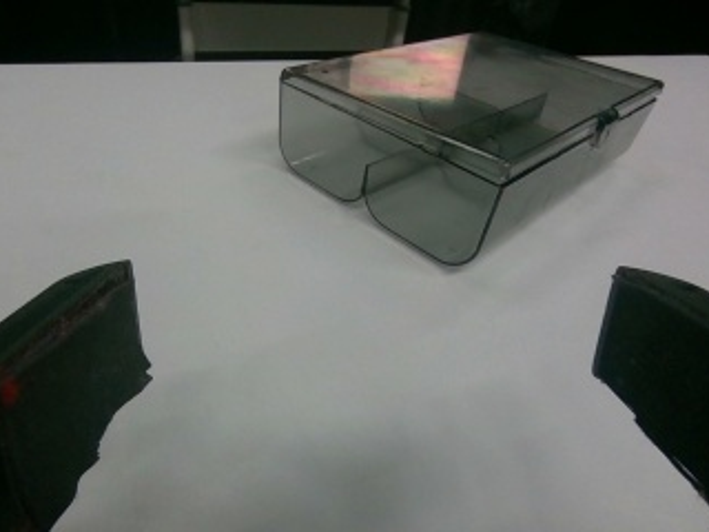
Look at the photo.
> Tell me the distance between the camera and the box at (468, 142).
18.1 cm
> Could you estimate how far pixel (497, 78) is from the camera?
25.9 cm
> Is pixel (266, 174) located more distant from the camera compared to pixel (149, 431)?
yes
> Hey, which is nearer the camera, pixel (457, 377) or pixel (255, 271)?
pixel (457, 377)
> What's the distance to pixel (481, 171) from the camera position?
17.9 cm
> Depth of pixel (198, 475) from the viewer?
12.4 cm
